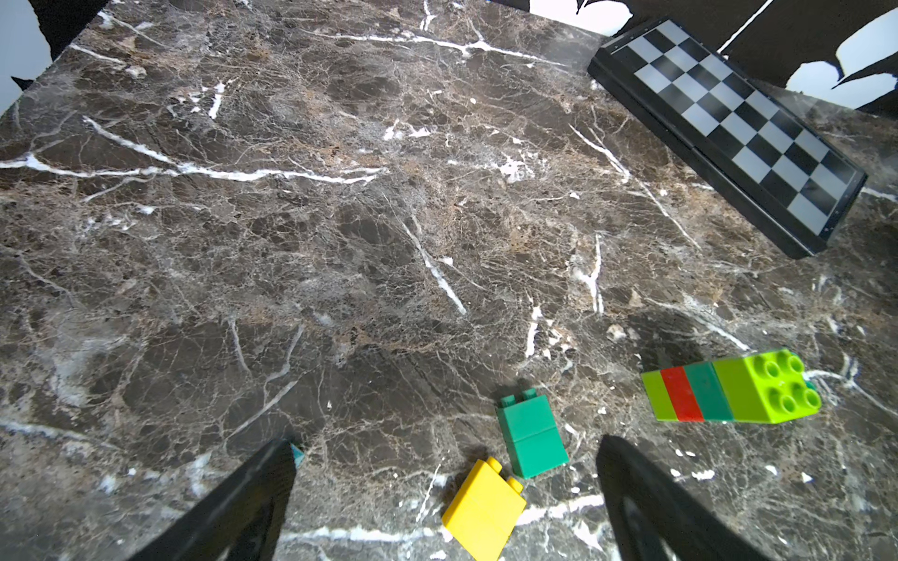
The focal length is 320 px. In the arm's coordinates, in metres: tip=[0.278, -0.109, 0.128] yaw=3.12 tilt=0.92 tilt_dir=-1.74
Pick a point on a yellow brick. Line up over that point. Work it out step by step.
Yellow brick: at (488, 505)
Where the gripper would land: (408, 439)
Offset right in the picture ≈ 0.046 m
Offset up in the picture ≈ -0.032 m
Picture right, in the arm's axes = (cos(yaw), sin(yaw)) = (cos(3.12), sin(3.12)) = (-1.000, 0.022)
Picture up, in the arm's axes = (-sin(yaw), cos(yaw)) = (-0.022, -1.000)
Move = offset right × picture right + offset up × picture up = 0.046 × (-1.000, 0.022) + (-0.032) × (-0.022, -1.000) = (-0.045, 0.033) m
Goal = tip + move = (0.278, -0.109) + (-0.045, 0.033) = (0.233, -0.076) m
Distance to move = √((-0.045)² + 0.033²) = 0.056 m
Already lined up (within 0.02 m)? 0.056 ≥ 0.02, so no
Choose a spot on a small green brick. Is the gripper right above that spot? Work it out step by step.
Small green brick: at (768, 392)
Where the gripper would land: (408, 439)
Offset right in the picture ≈ 0.183 m
Offset up in the picture ≈ 0.021 m
Picture right, in the arm's axes = (cos(yaw), sin(yaw)) = (cos(3.12), sin(3.12)) = (-1.000, 0.022)
Picture up, in the arm's axes = (-sin(yaw), cos(yaw)) = (-0.022, -1.000)
Move = offset right × picture right + offset up × picture up = 0.183 × (-1.000, 0.022) + 0.021 × (-0.022, -1.000) = (-0.183, -0.017) m
Goal = tip + move = (0.278, -0.109) + (-0.183, -0.017) = (0.095, -0.126) m
Distance to move = √((-0.183)² + (-0.017)²) = 0.184 m
Lined up (within 0.02 m)? 0.184 ≥ 0.02, so no
